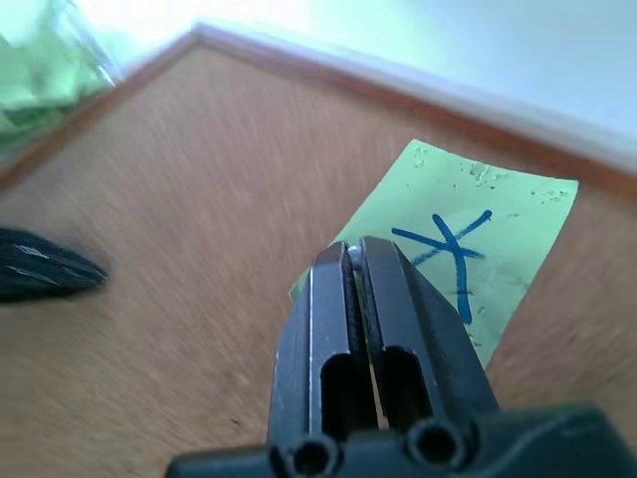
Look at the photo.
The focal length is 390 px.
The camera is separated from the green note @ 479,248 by 0.152 metres.
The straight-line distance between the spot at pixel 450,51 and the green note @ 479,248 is 0.176 metres.
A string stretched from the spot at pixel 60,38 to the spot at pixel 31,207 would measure 0.127 metres.
